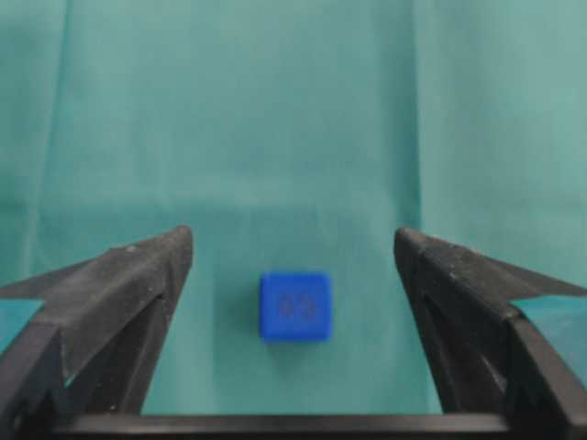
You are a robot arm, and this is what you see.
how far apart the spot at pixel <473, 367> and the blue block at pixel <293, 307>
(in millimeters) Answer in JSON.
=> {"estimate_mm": 194}
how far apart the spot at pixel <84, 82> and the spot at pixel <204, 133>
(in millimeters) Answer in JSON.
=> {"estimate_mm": 88}
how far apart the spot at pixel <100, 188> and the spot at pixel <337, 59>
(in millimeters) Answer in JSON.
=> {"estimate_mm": 178}
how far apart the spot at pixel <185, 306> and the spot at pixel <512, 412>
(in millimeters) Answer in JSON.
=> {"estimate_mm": 279}
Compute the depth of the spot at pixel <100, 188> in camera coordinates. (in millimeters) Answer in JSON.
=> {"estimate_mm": 374}
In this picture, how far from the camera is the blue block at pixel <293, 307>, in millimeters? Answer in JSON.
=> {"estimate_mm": 320}
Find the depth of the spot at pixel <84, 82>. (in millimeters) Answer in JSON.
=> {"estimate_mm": 389}
